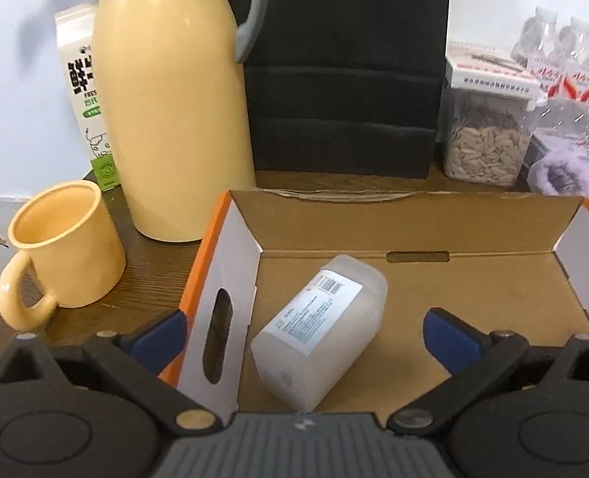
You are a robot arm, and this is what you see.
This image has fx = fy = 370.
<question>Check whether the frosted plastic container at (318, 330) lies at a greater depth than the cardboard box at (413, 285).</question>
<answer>No.</answer>
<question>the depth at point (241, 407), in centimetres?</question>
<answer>Depth: 22 centimetres.</answer>
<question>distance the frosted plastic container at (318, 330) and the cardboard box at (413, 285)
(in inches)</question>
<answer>Roughly 5 inches.</answer>
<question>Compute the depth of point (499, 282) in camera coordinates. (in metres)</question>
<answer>Estimated at 0.29 metres.</answer>
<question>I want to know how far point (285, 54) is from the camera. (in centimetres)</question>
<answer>The camera is 37 centimetres from point (285, 54).</answer>
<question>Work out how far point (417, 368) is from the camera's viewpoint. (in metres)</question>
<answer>Depth: 0.24 metres.</answer>
